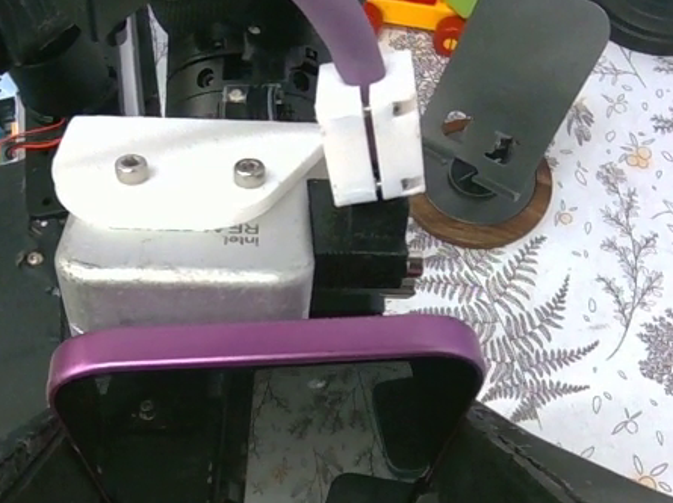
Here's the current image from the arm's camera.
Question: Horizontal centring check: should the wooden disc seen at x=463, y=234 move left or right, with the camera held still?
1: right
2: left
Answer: 2

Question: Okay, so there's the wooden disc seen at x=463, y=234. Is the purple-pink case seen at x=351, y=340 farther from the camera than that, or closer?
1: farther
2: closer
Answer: 2

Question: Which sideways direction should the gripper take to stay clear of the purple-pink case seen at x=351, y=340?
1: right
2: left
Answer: 2

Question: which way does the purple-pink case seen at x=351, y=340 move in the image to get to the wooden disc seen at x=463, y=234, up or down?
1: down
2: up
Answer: 2

